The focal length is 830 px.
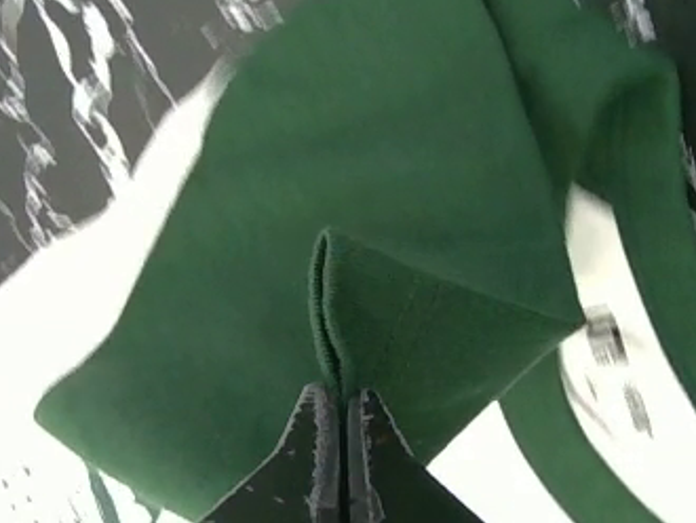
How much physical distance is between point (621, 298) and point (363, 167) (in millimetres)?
98

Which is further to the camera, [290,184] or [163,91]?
[163,91]

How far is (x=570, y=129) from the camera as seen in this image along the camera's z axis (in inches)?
10.41

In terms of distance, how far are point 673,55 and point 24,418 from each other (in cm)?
37.4

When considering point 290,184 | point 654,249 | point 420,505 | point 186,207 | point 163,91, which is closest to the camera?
point 420,505

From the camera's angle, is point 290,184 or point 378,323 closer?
point 378,323

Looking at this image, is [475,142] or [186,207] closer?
[475,142]

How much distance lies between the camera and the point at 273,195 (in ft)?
1.024

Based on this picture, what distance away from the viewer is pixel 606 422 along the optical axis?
27.7 cm

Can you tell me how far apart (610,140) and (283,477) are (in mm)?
197

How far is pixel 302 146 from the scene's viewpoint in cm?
31.0

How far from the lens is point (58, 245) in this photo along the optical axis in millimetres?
426

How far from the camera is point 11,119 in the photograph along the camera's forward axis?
43.6cm

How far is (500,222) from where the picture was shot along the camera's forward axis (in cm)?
24.8

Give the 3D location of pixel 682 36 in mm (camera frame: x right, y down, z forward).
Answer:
(103, -69, 256)

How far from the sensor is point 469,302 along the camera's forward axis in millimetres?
161

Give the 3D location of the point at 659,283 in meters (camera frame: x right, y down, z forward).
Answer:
(0.099, 0.007, 0.261)

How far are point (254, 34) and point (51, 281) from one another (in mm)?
177

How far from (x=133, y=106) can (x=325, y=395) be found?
0.927 ft

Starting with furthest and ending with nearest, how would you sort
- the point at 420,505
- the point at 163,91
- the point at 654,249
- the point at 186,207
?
the point at 163,91, the point at 186,207, the point at 654,249, the point at 420,505

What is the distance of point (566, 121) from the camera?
0.265 m

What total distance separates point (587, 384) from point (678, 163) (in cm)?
7.9

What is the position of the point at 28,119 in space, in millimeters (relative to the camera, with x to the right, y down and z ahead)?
(-165, -73, 429)
